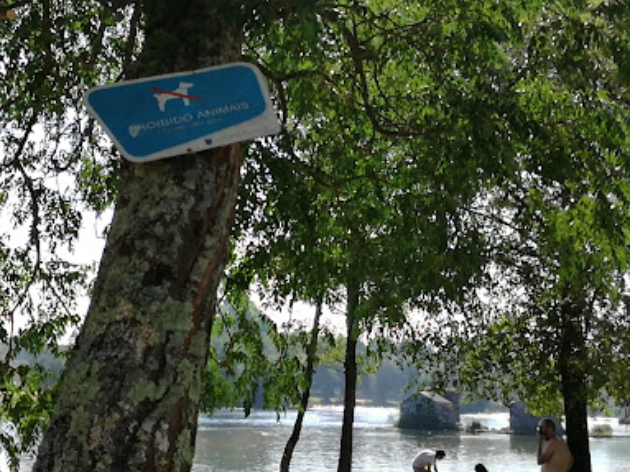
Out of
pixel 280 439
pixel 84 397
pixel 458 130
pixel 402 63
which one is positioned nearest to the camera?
pixel 84 397

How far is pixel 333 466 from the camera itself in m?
42.9

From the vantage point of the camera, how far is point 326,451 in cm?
5214

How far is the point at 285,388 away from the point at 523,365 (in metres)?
11.2

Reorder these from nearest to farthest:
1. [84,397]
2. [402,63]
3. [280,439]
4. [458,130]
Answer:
[84,397] → [458,130] → [402,63] → [280,439]

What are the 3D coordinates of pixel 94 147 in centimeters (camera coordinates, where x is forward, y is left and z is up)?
(807, 192, 77)

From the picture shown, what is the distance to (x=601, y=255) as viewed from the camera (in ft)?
25.1

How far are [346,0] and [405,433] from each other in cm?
7119

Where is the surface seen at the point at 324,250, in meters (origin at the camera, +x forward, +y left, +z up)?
(7.89, -0.08, -0.12)

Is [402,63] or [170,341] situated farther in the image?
[402,63]

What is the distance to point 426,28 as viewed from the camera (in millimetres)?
6944

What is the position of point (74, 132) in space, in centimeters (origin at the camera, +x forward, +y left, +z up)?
(812, 211, 91)

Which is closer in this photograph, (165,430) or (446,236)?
(165,430)

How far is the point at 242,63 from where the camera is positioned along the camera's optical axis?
10.6 ft

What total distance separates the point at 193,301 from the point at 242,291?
4.94 metres

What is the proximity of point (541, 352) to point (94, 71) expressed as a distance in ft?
42.1

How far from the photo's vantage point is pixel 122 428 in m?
2.87

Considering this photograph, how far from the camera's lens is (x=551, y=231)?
751cm

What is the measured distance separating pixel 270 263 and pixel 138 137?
4535 mm

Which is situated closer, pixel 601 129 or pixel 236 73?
pixel 236 73

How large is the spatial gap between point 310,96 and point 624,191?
2344 millimetres

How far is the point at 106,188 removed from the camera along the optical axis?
26.9ft

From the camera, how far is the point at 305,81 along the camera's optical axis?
6.50 m
